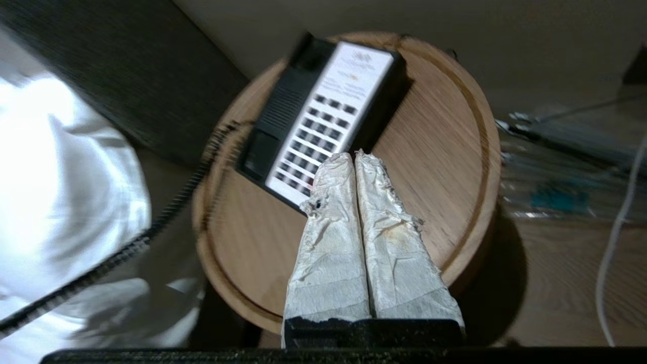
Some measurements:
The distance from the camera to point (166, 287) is 0.66 m.
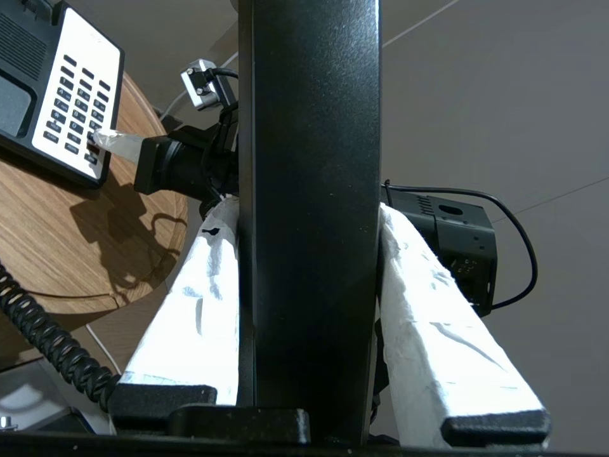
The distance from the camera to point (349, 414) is 0.12 m.
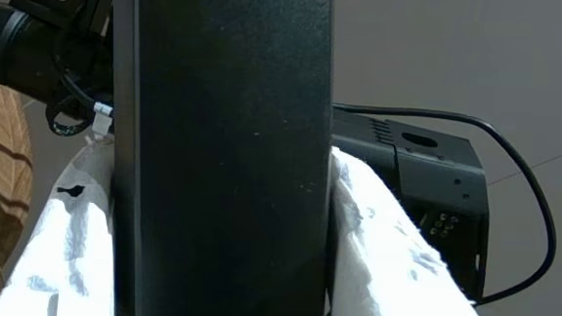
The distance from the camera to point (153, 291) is 0.11 m.
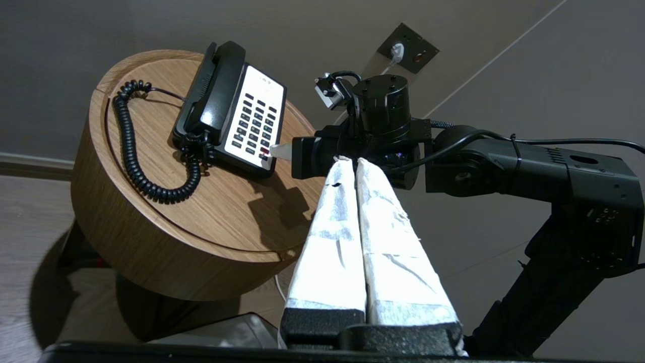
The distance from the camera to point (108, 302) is 0.83 m.
